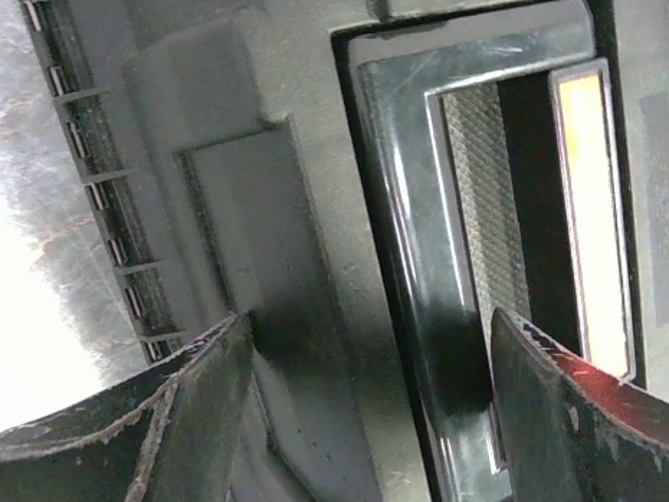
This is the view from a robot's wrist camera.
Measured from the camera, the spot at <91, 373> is 298 mm away.
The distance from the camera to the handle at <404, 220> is 129 mm.
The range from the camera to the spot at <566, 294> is 145 mm.
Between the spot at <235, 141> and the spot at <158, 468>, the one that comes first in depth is the spot at <158, 468>.
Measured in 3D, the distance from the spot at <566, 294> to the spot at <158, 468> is 108 mm.
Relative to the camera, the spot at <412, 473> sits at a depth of 135 mm.
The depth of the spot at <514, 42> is 131 mm.
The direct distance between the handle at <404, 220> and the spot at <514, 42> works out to 51 mm.
